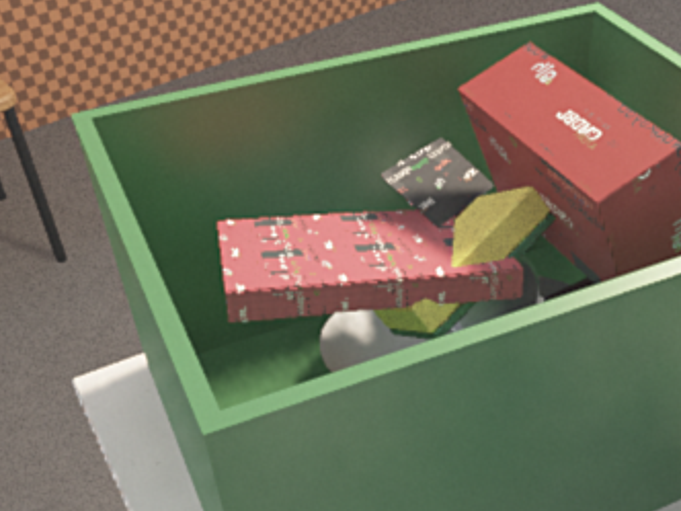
The box at <583, 165> sits 50.0 cm from the camera.
The surface at <267, 382> is at a depth of 69.7 cm.
The nearer to the camera, of the book at <351, 265> and the card at <437, 181>, is the book.
The surface at <179, 169> is at a depth of 63.4 cm.
The surface at <591, 177> is farther from the camera than the surface at <236, 436> by 11.3 cm.
Measured point to point, the surface at <444, 68> and the book at <351, 265> are 20.5 cm apart.
From the viewpoint of this photo, the surface at <444, 68> is 66.9 cm away.
